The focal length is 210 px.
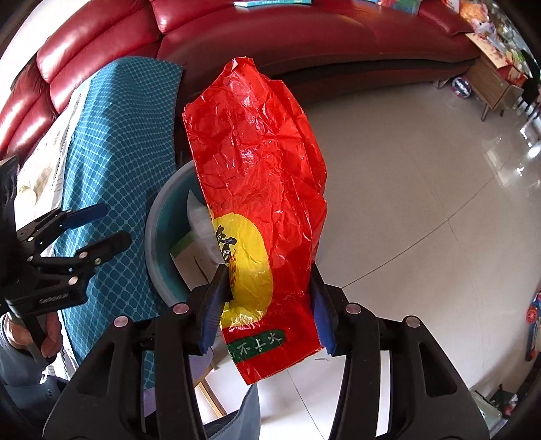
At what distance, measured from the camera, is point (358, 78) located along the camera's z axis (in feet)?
1.93

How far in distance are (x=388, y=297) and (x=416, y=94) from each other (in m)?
1.05

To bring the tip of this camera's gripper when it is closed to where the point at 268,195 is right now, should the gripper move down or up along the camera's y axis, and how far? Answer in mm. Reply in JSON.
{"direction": "up", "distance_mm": 48}

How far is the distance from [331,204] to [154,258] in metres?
0.57

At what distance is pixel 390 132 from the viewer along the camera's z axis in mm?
721

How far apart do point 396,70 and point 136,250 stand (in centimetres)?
101.3

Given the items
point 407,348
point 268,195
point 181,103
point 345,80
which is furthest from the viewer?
point 345,80

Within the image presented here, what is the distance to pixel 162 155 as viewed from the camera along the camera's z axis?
335mm

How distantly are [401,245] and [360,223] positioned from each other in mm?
171

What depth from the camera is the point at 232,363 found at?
55.8 centimetres

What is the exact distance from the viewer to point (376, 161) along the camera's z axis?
27.29 inches

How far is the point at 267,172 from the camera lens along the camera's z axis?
10.5 centimetres

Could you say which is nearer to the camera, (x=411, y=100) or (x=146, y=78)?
(x=146, y=78)

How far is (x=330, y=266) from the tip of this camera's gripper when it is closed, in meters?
0.54

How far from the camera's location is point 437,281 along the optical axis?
1.748 feet

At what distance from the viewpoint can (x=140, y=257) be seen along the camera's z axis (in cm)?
22.2

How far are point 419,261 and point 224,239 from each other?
2.365ft

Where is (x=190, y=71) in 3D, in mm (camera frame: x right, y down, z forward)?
(-194, -369, 403)

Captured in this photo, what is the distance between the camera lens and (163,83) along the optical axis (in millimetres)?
361

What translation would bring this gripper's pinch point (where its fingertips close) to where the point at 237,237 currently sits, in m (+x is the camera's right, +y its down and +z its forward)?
(-0.017, -0.026, -0.017)

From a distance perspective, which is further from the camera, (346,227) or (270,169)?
(346,227)

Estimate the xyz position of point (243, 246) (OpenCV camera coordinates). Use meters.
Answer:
(-0.013, 0.015, 0.108)

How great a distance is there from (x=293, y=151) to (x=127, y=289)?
0.21m

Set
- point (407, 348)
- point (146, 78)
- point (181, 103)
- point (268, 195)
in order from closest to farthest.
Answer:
point (407, 348) < point (268, 195) < point (146, 78) < point (181, 103)

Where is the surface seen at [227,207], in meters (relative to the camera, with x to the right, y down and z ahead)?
(-0.023, -0.006, 0.120)

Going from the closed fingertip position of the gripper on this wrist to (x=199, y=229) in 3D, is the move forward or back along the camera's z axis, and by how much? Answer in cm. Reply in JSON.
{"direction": "forward", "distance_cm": 12.7}

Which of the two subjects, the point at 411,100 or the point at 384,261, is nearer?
the point at 384,261
